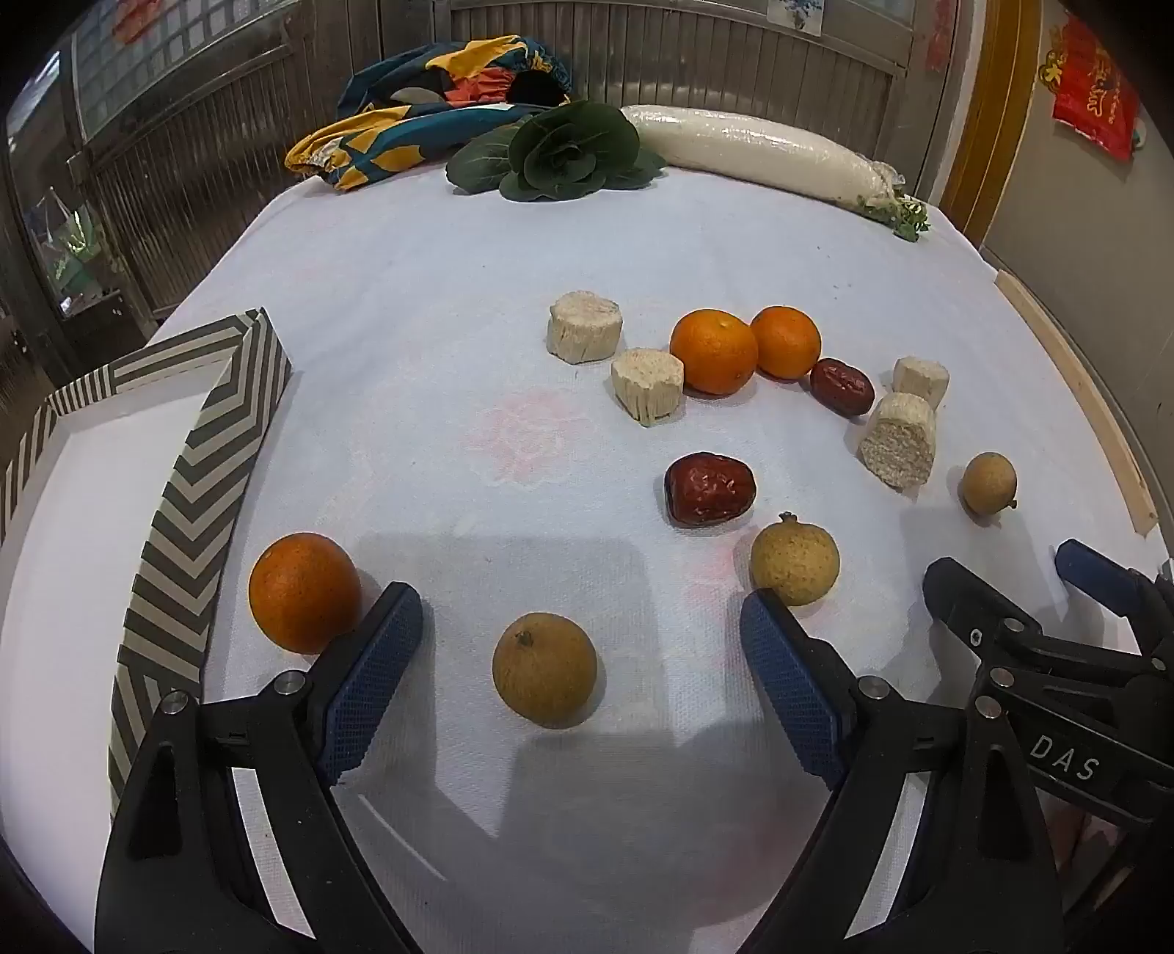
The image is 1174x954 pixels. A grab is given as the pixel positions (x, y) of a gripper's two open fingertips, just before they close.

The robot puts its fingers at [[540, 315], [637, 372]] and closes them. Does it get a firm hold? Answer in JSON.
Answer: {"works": false, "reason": "blocked"}

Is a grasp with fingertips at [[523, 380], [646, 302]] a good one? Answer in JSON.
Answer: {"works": true}

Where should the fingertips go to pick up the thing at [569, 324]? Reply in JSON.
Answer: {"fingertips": [[522, 333], [646, 337]]}

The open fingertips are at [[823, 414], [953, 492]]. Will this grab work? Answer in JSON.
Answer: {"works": true}

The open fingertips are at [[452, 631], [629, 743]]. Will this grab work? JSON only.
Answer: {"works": true}

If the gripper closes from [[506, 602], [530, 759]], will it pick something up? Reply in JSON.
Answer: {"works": true}

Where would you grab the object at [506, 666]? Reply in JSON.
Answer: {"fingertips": [[458, 698], [637, 649]]}

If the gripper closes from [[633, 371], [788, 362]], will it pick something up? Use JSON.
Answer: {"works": false, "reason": "blocked"}

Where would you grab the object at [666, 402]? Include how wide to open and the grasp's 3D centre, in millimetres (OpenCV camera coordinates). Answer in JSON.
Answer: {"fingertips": [[652, 335], [715, 418]], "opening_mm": 49, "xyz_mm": [37, -40, 163]}

